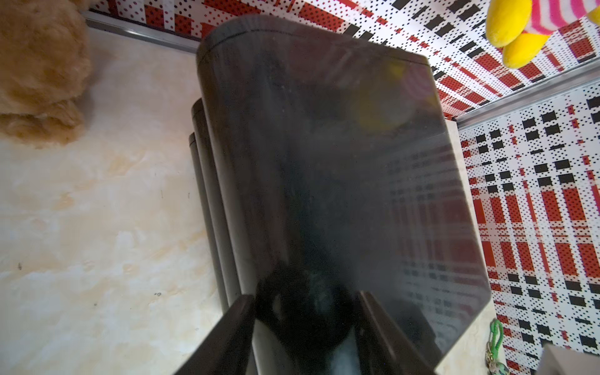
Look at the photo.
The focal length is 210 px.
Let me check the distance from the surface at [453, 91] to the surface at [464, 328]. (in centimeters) Approximately 53.5 cm
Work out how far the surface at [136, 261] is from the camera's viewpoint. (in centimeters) Approximately 20.3 cm
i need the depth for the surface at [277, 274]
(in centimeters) Approximately 8.0 cm
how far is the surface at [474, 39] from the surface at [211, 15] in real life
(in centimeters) Approximately 42.2 cm
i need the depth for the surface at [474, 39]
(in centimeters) Approximately 35.8 cm
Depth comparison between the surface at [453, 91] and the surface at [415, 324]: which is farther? The surface at [453, 91]
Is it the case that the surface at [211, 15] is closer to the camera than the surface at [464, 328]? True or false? False
